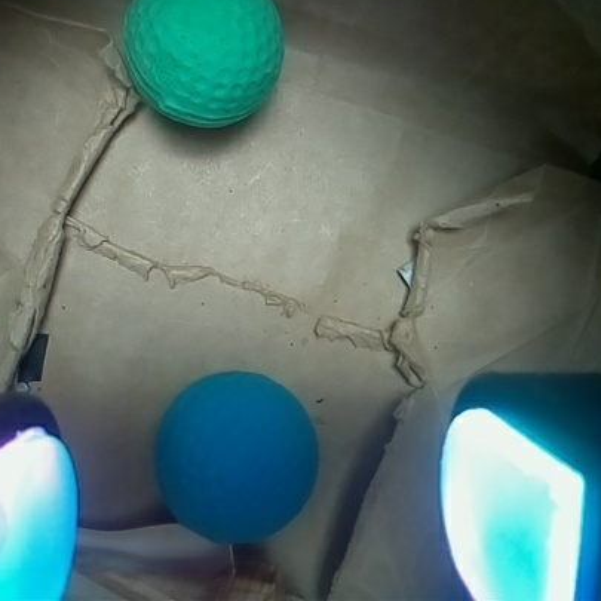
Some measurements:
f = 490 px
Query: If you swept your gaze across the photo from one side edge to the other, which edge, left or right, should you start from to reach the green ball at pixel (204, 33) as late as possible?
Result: right
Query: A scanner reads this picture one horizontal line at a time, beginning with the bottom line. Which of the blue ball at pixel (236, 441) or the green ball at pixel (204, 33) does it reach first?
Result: the blue ball
